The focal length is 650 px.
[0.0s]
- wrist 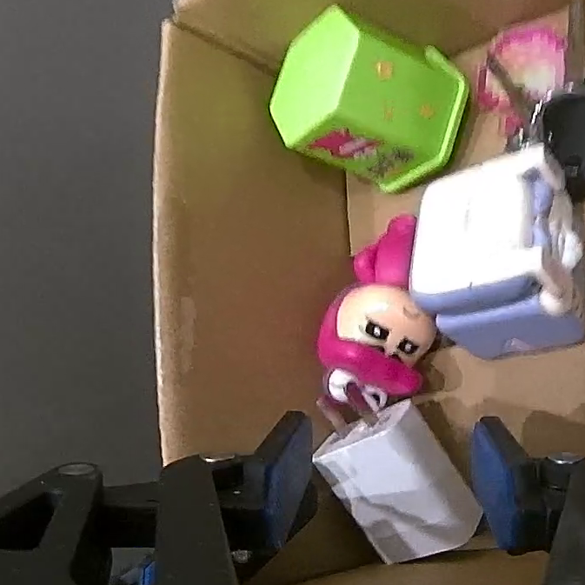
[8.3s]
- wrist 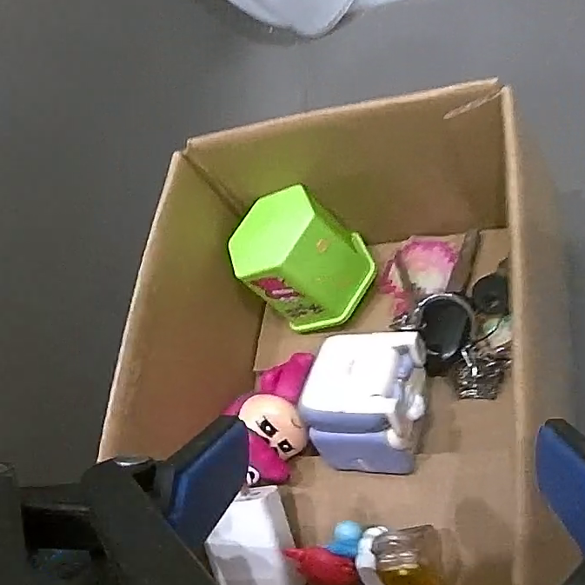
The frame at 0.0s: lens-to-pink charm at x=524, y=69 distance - 8.3 inches
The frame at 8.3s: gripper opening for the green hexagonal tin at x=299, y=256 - 2.7 inches
